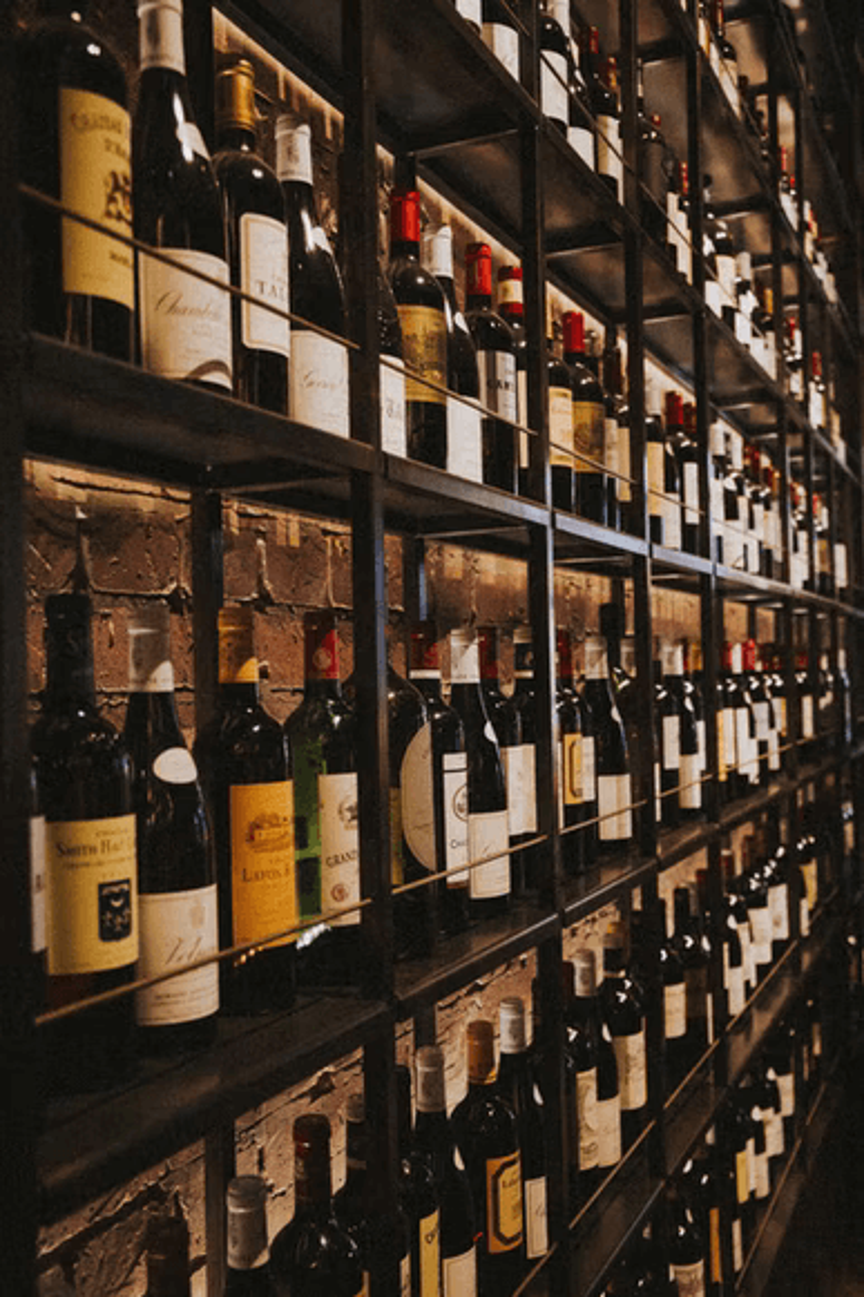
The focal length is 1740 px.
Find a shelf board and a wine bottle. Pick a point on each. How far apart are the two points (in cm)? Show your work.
Shelf board: at (190, 1094), depth: about 104.9 cm
Wine bottle: at (85, 853), depth: about 103.6 cm
Difference across the image: about 15.9 cm
Depth difference = 104.9 - 103.6 = 1.3 cm
Distance = sqrt(difference across the image^2 + depth difference^2) = sqrt(15.9^2 + 1.3^2) = 16.0 cm
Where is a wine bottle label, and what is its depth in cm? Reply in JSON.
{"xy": [97, 195], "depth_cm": 103.2}
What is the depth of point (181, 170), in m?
1.198
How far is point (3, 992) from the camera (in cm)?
92.3
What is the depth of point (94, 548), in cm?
128.2
